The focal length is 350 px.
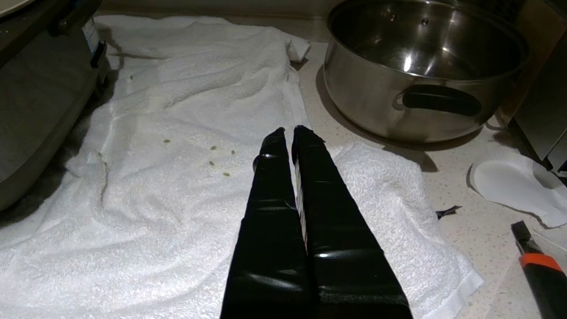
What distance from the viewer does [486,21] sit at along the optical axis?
496 millimetres

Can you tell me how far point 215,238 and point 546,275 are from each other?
1.026 feet

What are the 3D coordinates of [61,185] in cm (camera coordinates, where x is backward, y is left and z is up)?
(-37.6, 25.1, -2.9)

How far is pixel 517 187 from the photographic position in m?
0.424

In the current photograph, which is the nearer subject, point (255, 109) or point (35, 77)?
point (35, 77)

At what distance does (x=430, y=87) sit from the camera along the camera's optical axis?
355 mm

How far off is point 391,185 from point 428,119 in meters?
0.138

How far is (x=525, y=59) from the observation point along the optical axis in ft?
1.358

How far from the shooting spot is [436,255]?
299 millimetres

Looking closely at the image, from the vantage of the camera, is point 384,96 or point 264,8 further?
point 264,8

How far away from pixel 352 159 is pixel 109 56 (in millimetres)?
466

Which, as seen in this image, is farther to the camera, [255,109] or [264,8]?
[264,8]

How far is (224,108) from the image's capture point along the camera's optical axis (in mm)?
492

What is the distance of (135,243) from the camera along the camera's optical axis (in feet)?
1.101

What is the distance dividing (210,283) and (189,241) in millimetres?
52

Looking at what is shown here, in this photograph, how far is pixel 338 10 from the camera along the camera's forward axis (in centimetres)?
49.5

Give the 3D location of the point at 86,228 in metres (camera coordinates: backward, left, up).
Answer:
(-0.342, 0.201, -0.071)

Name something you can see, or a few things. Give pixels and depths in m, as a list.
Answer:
- cutter knife (541, 265): 0.337 m
